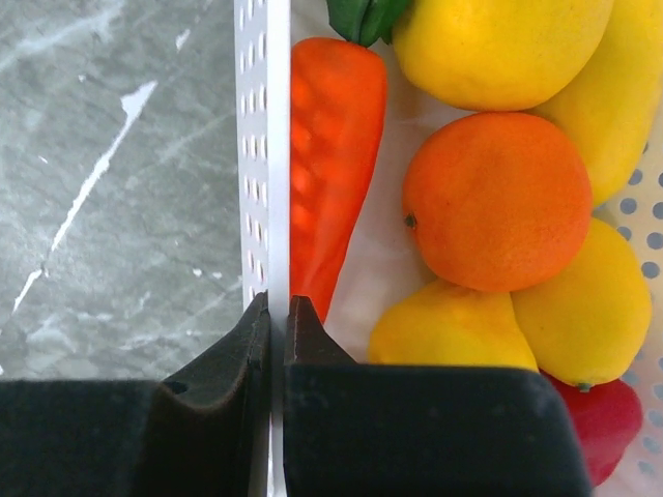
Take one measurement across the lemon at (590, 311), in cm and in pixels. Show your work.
Physical span ≈ 5.9 cm
Opposite edges: (537, 361), (639, 267)
Span in pixels = √((639 - 537)² + (361 - 267)²) = 139 px
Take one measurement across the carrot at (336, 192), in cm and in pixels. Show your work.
Physical span ≈ 9.4 cm
Opposite edges: (334, 290), (340, 40)
Span in pixels = √((340 - 334)² + (290 - 40)²) = 250 px
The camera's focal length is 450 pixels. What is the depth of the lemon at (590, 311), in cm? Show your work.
Depth = focal length · physical span / span in pixels = 450 · 5.9 / 139 = 19.1 cm
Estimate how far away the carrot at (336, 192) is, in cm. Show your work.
Depth = focal length · physical span / span in pixels = 450 · 9.4 / 250 = 16.9 cm
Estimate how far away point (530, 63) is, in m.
0.156
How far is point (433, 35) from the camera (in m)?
0.160
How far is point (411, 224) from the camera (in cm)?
19.5
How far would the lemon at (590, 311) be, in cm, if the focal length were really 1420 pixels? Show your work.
Depth = focal length · physical span / span in pixels = 1420 · 5.9 / 139 = 60.3 cm
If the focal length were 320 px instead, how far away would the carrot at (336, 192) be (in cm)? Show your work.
Depth = focal length · physical span / span in pixels = 320 · 9.4 / 250 = 12.0 cm
